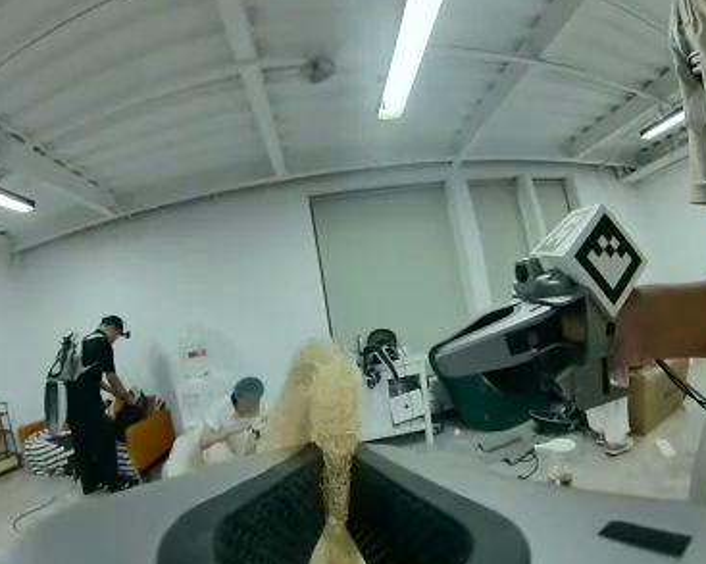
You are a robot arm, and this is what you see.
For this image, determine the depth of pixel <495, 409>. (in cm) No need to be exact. I'd say 230 cm.
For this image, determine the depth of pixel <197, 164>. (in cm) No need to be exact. I'd say 273 cm.
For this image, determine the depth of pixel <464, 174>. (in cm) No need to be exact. I'd say 313 cm.
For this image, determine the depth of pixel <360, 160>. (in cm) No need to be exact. I'd say 288 cm.
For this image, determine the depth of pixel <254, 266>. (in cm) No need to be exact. I'd say 287 cm.
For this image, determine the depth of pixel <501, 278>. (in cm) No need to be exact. I'd say 311 cm.
